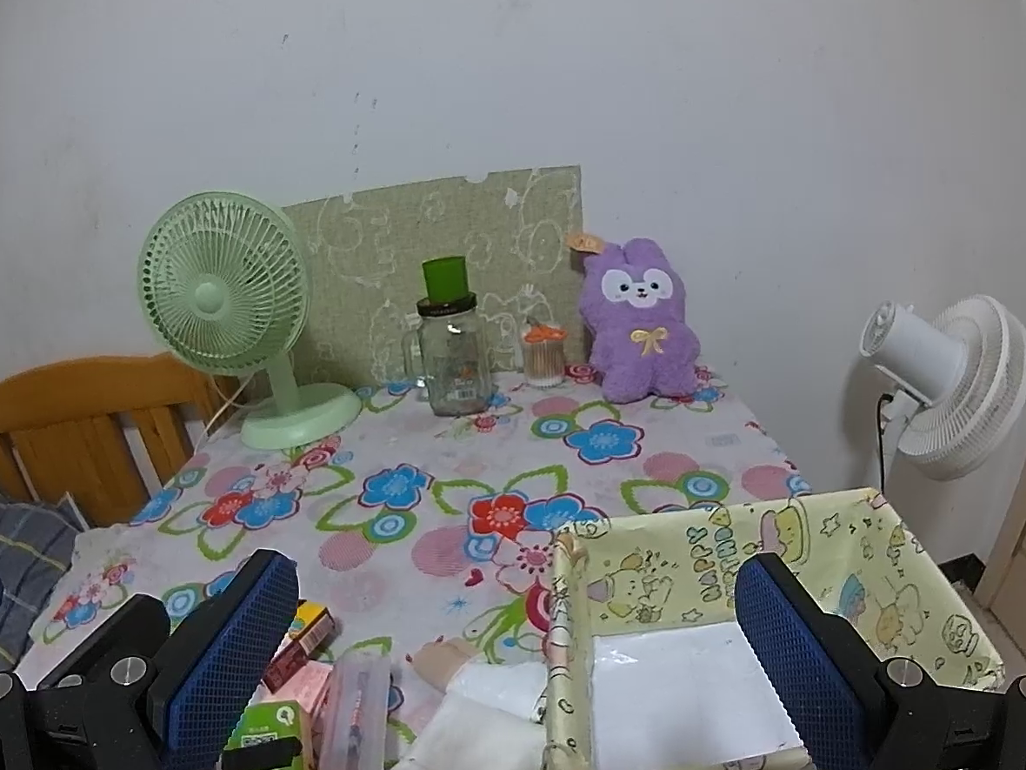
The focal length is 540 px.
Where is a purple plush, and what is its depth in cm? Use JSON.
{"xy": [638, 323], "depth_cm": 62.8}
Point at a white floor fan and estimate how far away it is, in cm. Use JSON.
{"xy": [956, 384], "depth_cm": 56.6}
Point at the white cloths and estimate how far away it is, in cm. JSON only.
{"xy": [460, 758], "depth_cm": 22.7}
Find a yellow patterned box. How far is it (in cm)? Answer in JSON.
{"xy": [689, 691], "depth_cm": 26.3}
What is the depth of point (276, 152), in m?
0.649
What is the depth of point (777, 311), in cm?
74.6
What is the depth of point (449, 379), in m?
0.636
